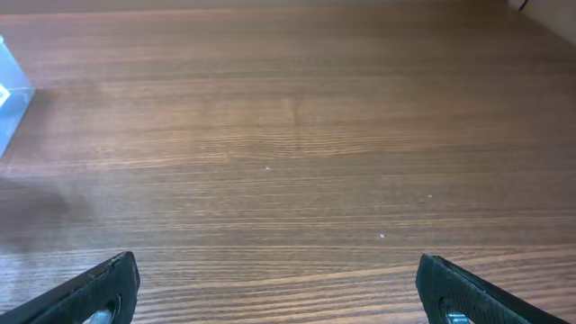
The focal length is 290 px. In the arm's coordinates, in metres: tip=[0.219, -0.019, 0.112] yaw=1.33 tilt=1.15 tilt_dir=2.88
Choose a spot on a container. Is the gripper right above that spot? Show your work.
Container: pixel (16, 89)
Spot straight below the gripper: below the image
Error right in the image ≈ -0.312 m
Error up in the image ≈ 0.247 m
Image right, in the arm's axes = (cos(yaw), sin(yaw)) = (cos(1.33), sin(1.33)) = (0.238, 0.971)
Image up, in the arm's axes = (-sin(yaw), cos(yaw)) = (-0.971, 0.238)
Move = error right × image right + error up × image up = -0.312 × (0.238, 0.971) + 0.247 × (-0.971, 0.238) = (-0.314, -0.244) m
Target = tip + move = (0.219, -0.019) + (-0.314, -0.244) = (-0.095, -0.263) m
Length of the move = √((-0.314)² + (-0.244)²) = 0.398 m
Lined up (within 0.02 m)? 0.398 ≥ 0.02, so no
